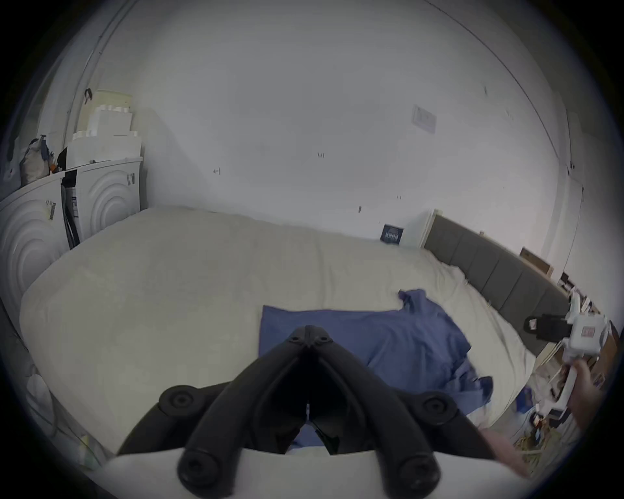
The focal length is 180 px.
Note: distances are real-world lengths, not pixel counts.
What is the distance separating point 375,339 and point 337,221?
91.1 centimetres

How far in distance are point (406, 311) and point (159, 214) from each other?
127.3 centimetres

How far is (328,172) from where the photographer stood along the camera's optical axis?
108.5 centimetres

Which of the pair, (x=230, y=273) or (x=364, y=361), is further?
(x=230, y=273)

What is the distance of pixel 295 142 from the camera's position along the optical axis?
3.246 ft

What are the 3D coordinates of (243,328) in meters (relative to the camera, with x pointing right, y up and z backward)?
(-0.153, -0.173, -0.365)

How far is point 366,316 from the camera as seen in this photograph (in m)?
0.485

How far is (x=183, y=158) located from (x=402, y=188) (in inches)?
60.17

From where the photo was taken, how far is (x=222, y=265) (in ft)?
1.818

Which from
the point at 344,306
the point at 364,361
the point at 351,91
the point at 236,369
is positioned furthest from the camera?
the point at 351,91

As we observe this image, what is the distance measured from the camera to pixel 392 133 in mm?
993

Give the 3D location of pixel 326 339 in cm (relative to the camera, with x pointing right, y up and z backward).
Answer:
(0.7, -4.8, -9.1)

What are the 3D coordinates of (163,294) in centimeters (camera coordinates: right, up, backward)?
(-38.6, -11.6, -36.6)

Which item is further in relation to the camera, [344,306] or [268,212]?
[268,212]

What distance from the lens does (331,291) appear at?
56.5cm

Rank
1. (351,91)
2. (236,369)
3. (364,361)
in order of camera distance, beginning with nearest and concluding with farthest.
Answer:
(236,369) < (364,361) < (351,91)

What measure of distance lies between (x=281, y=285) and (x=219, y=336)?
25.0cm

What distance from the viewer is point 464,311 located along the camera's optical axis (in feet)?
1.859

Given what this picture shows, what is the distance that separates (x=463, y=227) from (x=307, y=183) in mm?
1026

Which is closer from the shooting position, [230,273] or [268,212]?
[230,273]

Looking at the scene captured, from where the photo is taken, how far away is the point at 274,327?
0.388 m

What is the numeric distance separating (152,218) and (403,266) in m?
1.361

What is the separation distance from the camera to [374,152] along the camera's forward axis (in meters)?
1.049
